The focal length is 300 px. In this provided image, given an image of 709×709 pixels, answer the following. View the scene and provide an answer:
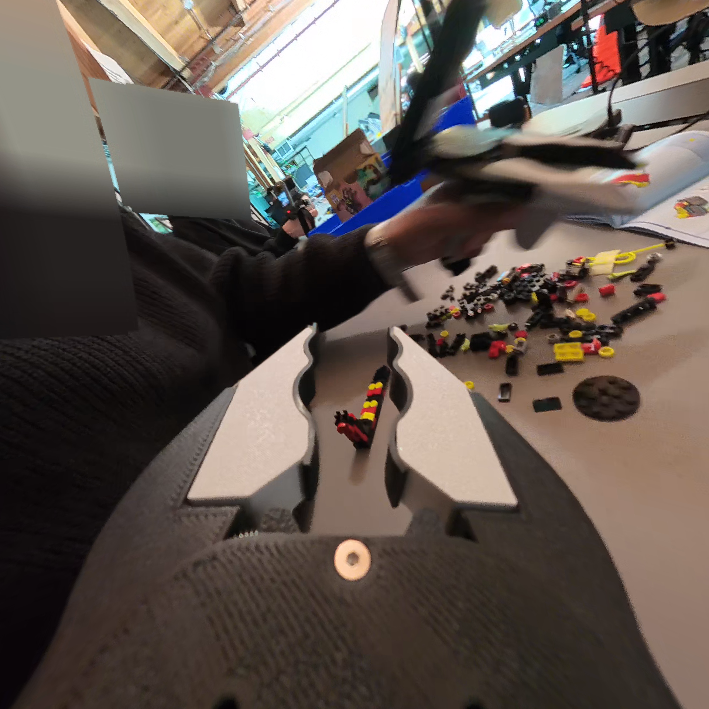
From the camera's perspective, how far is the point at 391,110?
3.694ft

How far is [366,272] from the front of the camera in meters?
0.324

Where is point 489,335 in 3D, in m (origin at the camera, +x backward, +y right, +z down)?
(-0.276, 0.126, -0.018)

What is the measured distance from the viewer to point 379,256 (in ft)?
1.030

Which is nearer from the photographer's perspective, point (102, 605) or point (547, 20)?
point (102, 605)

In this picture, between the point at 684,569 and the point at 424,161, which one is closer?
the point at 684,569

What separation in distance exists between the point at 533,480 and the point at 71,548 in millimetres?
229

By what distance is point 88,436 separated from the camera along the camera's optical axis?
0.183 m

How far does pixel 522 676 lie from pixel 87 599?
0.217ft

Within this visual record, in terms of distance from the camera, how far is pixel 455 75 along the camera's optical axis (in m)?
0.210

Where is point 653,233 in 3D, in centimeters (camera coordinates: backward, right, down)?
(-25.9, 26.0, -10.5)

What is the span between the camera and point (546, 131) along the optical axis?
0.621 meters

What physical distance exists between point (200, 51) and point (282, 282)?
591.9 centimetres

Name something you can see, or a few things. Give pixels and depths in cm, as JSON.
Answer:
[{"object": "grey table", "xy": [613, 499], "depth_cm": 15.0}]

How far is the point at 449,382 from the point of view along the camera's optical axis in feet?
0.319

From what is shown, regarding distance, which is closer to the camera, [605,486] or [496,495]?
[496,495]

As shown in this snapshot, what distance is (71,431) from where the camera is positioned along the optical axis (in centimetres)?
17.6

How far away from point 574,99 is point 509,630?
447.5 centimetres
